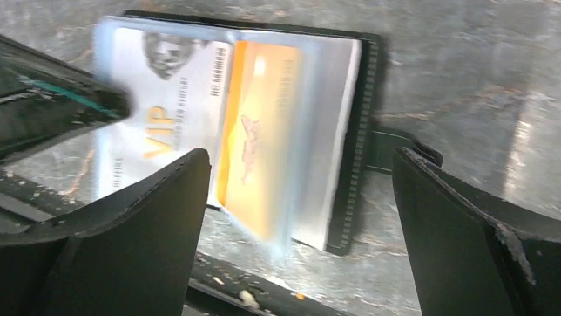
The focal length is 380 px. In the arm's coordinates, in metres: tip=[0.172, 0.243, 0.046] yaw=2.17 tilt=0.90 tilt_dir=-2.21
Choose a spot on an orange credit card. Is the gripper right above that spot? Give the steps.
Orange credit card: pixel (266, 67)
Where the gripper would land: (319, 149)
Error right in the picture: about -0.026 m
Error up in the picture: about 0.037 m
Picture right, in the arm's axes = (cos(yaw), sin(yaw)) = (cos(2.17), sin(2.17)) = (-0.564, 0.826)
Picture up, in the arm's axes = (-sin(yaw), cos(yaw)) = (-0.826, -0.564)
Move = error right * picture right + error up * picture up = -0.026 * (-0.564, 0.826) + 0.037 * (-0.826, -0.564) = (-0.016, -0.042) m
New position = tip + move = (0.172, 0.243) + (-0.016, -0.042) = (0.156, 0.201) m
Length of the move = sqrt((-0.016)^2 + (-0.042)^2) = 0.045 m
Lined up (within 0.02 m)? 0.045 >= 0.02, so no
